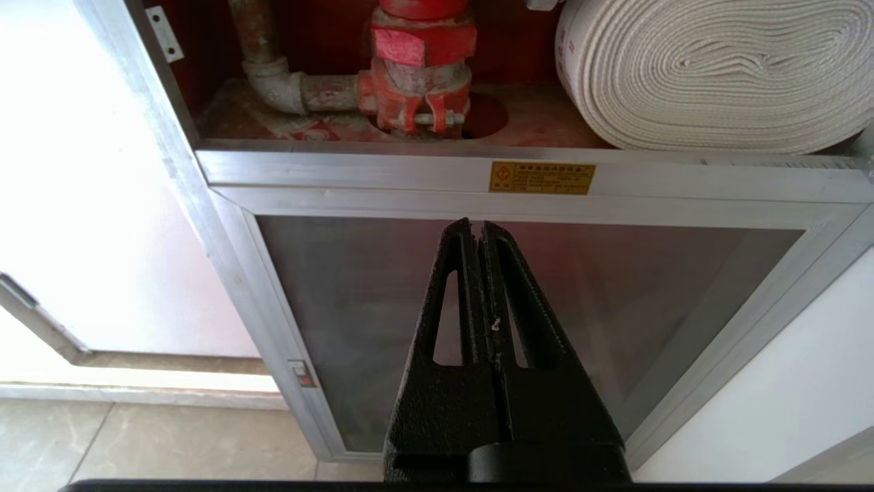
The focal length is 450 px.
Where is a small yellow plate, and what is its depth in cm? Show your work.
Position in the image: (541, 178)
Edges: (489, 176), (593, 179)
Span in the image = √((593 - 489)² + (179 - 176)²) = 104 px
Real span ≈ 9.4 cm
Depth = focal length × real span / span in the image = 450 × 9.4 / 104 = 40.7 cm
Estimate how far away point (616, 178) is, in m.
0.401
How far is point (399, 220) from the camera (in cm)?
45.0
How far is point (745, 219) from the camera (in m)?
0.433
